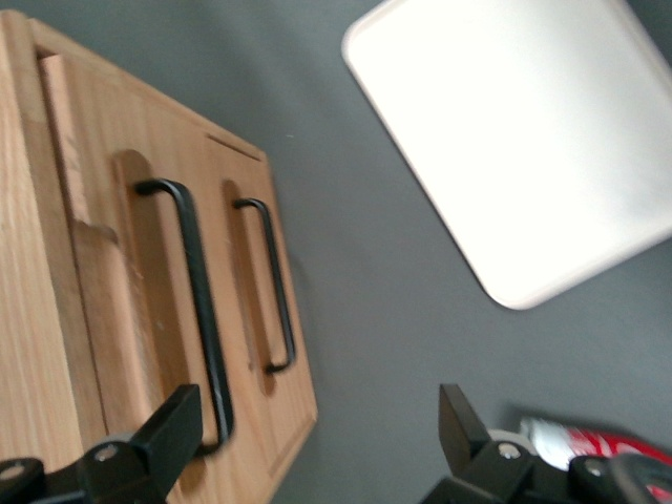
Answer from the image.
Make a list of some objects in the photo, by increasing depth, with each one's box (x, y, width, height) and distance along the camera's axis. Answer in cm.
- wooden cabinet: [0, 13, 316, 490], 20.4 cm
- white rectangular tray: [343, 0, 329, 309], 44.8 cm

